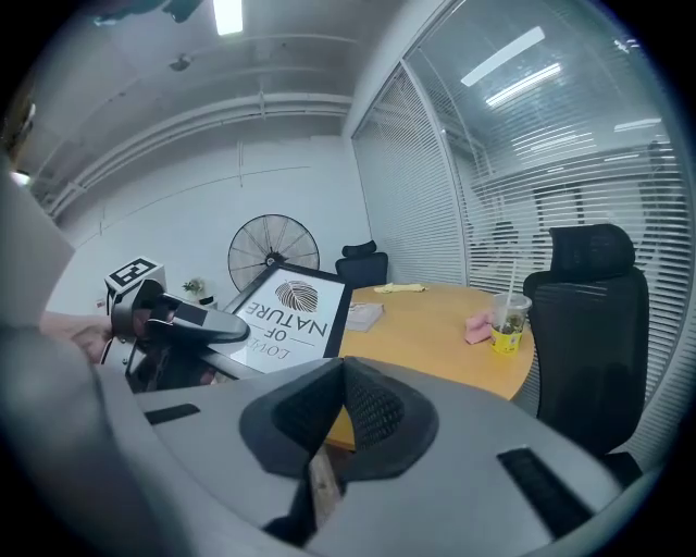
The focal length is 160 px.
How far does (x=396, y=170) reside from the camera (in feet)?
3.866

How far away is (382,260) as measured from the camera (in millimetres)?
1534

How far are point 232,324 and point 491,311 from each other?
0.647 meters

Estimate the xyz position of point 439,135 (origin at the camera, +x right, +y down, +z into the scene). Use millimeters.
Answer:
(552, -827, 717)

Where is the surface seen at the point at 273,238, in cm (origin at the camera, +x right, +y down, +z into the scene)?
(-62.5, -31.3, 132.4)

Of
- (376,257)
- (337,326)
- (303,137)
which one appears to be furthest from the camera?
(303,137)

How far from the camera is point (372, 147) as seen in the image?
1381 millimetres

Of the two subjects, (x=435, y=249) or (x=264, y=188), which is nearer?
(x=435, y=249)

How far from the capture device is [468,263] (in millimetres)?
814

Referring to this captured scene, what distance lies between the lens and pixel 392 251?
1525 millimetres

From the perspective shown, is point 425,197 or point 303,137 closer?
point 425,197

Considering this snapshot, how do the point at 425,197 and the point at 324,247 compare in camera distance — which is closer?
the point at 425,197

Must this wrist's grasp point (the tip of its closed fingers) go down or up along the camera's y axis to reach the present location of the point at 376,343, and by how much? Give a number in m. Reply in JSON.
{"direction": "down", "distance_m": 0.146}

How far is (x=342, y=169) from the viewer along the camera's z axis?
1.864m

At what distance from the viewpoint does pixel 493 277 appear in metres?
0.687

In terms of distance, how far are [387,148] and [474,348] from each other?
1539 mm

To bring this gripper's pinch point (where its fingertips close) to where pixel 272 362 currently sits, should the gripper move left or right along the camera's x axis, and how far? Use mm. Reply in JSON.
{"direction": "left", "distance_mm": 69}

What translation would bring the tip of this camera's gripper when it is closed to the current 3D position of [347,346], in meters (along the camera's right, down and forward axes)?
(0.010, 0.159, 0.358)

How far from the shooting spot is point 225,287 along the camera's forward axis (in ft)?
5.420

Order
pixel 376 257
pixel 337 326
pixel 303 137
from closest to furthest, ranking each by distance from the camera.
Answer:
pixel 337 326 < pixel 376 257 < pixel 303 137

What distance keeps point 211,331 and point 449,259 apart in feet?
3.663

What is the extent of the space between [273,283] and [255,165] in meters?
2.178

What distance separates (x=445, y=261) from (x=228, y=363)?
112.7 centimetres

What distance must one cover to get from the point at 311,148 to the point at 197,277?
210.9 centimetres

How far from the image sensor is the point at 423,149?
86.8 cm

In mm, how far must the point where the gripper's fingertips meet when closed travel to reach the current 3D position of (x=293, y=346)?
89

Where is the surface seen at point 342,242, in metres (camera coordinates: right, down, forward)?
(-0.051, -0.387, 1.888)
